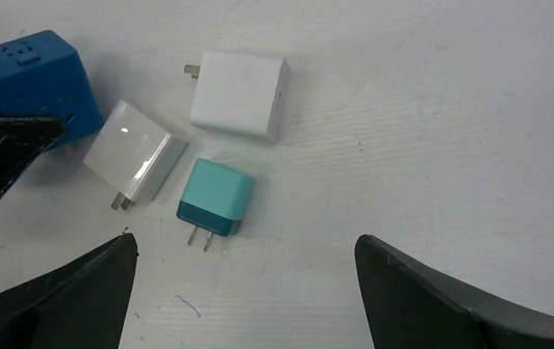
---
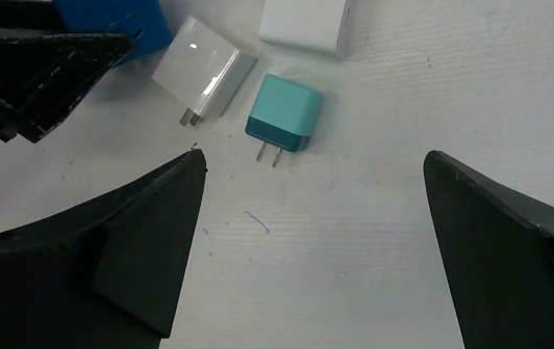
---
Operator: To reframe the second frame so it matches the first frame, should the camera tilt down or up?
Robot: up
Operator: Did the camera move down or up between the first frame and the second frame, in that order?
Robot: down
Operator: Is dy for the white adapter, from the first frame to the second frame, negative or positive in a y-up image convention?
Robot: positive
